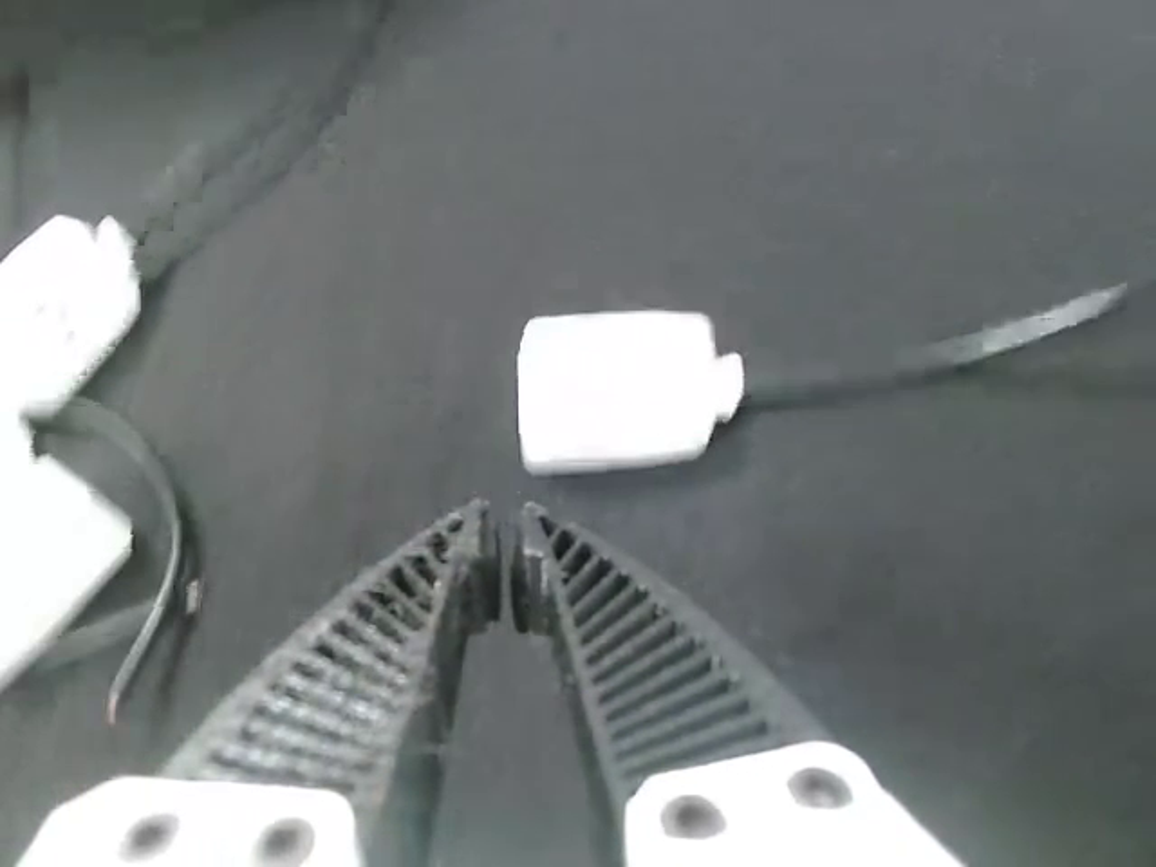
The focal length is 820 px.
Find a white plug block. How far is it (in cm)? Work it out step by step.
Location: (620, 389)
Edge pixels: (519, 397), (742, 383)
Size in pixels = √((742 - 519)² + (397 - 383)²) = 223 px
True size ≈ 5.6 cm
Depth = focal length × true size / size in pixels = 820 × 5.6 / 223 = 20.6 cm
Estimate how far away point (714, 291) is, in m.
0.233
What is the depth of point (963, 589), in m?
0.182
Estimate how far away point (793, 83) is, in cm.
26.6
